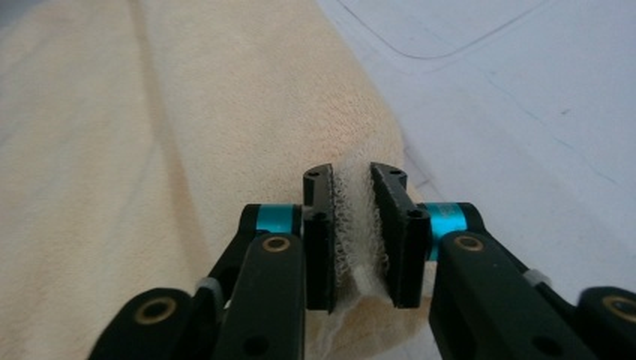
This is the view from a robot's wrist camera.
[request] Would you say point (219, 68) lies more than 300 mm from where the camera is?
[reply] No.
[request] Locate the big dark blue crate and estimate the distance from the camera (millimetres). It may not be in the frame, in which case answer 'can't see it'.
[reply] can't see it
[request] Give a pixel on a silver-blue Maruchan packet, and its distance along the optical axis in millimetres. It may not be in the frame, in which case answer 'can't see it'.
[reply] can't see it
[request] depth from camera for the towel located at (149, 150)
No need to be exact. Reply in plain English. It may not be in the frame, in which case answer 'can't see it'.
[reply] That's 190 mm.
